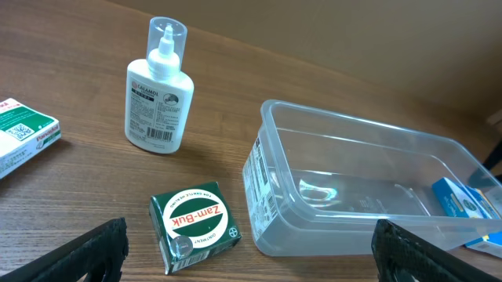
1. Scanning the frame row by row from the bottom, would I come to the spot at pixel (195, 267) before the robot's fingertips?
yes
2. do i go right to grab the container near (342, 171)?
yes
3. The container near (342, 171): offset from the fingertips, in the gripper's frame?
right: 12.9 cm, down: 12.5 cm and forward: 23.7 cm
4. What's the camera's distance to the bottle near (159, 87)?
approximately 22.5 cm
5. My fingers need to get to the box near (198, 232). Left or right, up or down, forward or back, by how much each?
left: 4.4 cm, down: 8.8 cm and forward: 8.5 cm
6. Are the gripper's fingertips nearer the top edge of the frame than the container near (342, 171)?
no
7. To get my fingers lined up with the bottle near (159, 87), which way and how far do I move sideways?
left: 8.1 cm
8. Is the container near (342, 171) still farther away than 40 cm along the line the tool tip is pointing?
no
